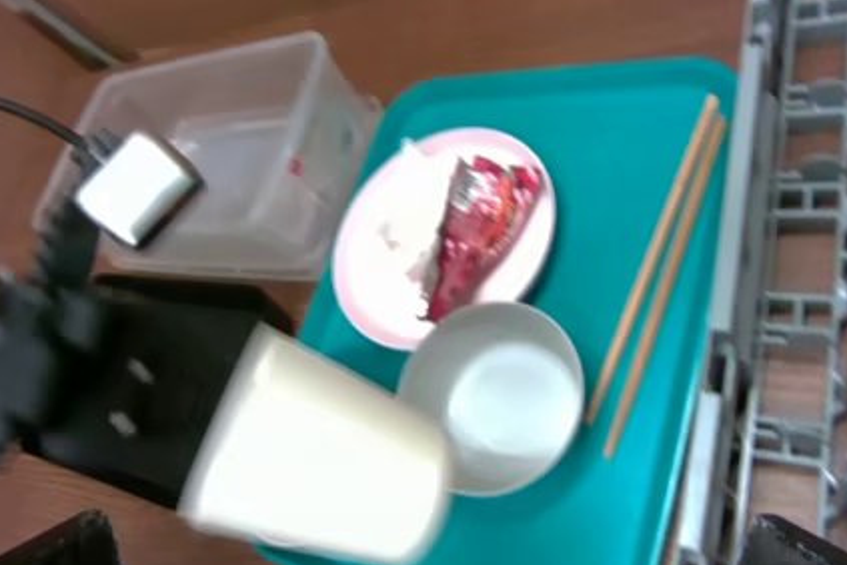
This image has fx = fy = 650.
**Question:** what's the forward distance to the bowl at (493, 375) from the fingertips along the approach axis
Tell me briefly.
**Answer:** 30.7 centimeters.

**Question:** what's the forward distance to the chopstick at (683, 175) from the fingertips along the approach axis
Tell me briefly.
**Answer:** 35.5 centimeters.

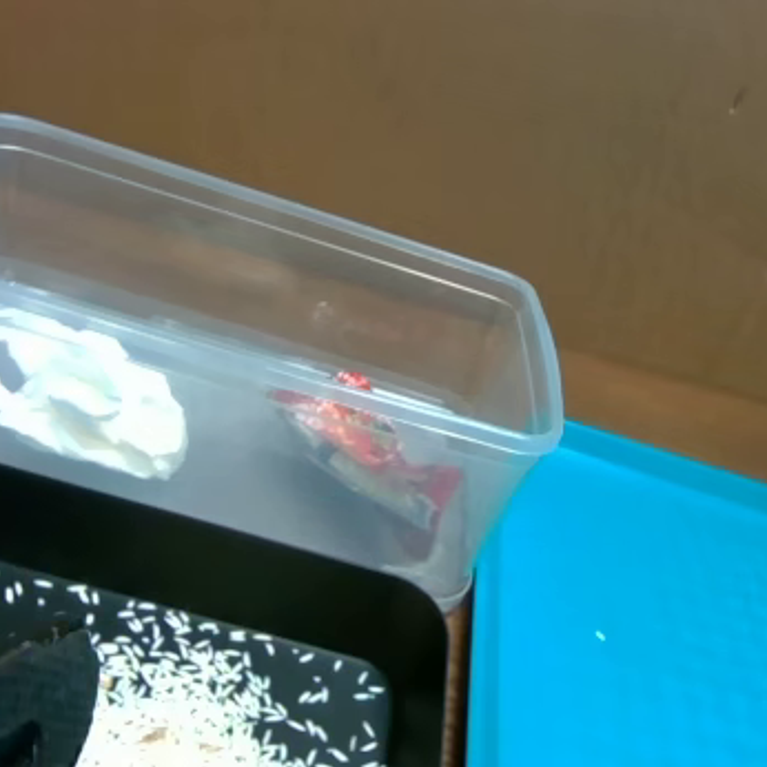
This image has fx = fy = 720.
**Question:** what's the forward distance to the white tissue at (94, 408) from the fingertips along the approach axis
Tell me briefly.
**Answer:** 17.5 centimeters.

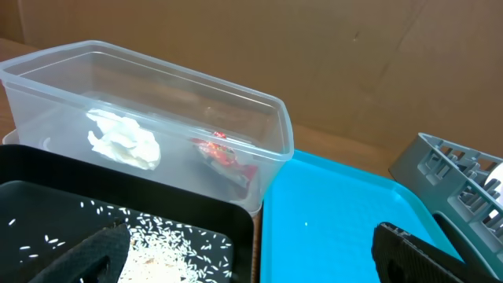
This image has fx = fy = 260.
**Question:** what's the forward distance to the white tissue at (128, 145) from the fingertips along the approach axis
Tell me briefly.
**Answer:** 17.4 centimeters.

